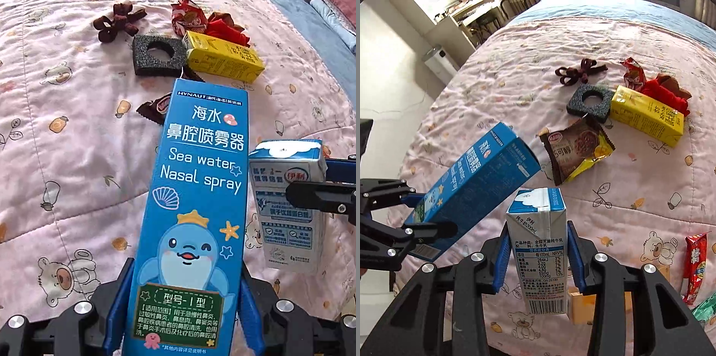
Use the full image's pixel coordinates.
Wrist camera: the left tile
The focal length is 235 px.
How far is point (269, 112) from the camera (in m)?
0.323
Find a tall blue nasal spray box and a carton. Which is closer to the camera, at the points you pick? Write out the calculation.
Tall blue nasal spray box: pixel (198, 186), depth ≈ 10.7 cm
Carton: pixel (287, 224), depth ≈ 16.8 cm
Compare the depths: 10.7 < 16.8
Answer: tall blue nasal spray box
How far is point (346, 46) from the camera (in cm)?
78.3
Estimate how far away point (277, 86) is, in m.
0.353
